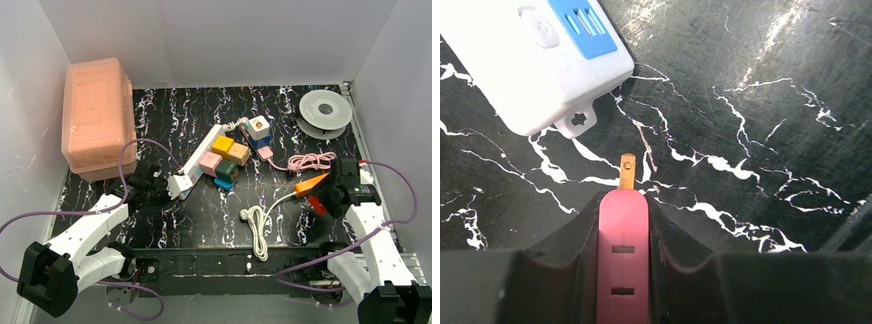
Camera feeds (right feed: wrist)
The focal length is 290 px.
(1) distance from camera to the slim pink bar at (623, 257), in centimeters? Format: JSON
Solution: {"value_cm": 9.7}
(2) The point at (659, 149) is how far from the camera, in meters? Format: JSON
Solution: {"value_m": 0.189}
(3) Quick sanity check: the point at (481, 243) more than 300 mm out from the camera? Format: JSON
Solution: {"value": false}
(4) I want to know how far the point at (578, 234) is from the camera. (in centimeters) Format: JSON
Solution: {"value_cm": 8.9}
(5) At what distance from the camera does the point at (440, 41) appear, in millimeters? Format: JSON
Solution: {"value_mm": 173}
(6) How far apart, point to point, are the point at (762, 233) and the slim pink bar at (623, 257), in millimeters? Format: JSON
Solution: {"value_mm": 136}
